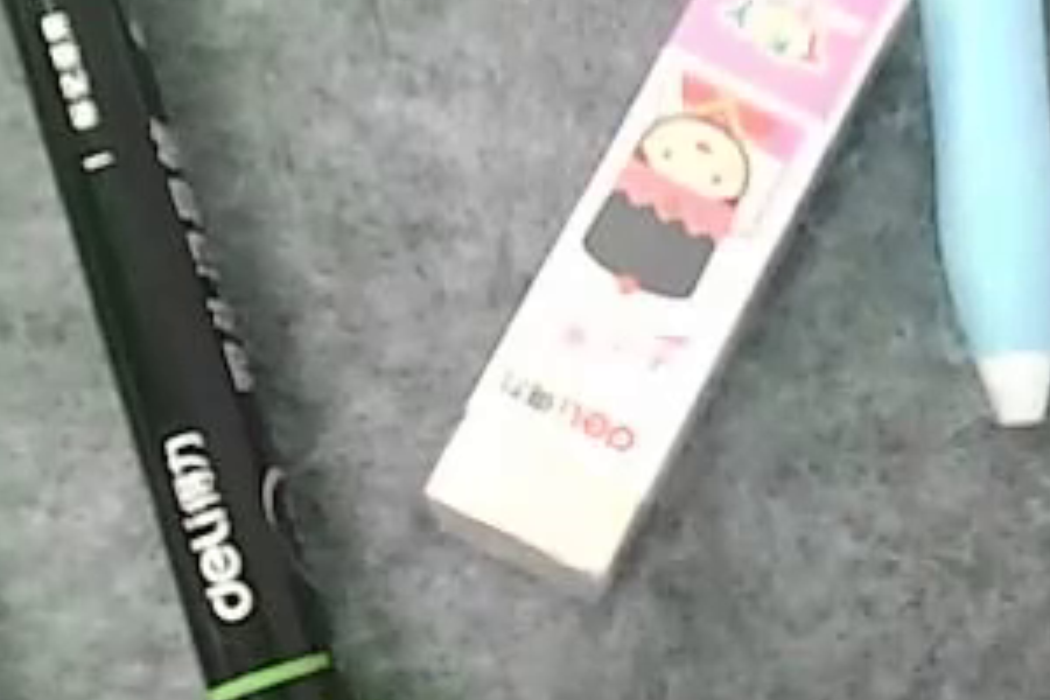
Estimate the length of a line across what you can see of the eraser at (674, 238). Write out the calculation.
Physical span: about 1.6 cm
Edge pixels: (585, 192), (762, 284)
Span in the image = sqrt((762 - 585)^2 + (284 - 192)^2) = 199 px
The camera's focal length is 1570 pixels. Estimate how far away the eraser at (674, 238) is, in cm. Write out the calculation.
Depth = focal length * physical span / span in the image = 1570 * 1.6 / 199 = 12.6 cm
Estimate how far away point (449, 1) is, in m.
0.142
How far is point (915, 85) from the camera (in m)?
0.145
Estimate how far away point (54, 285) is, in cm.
13.5
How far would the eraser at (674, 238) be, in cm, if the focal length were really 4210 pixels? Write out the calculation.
Depth = focal length * physical span / span in the image = 4210 * 1.6 / 199 = 33.8 cm
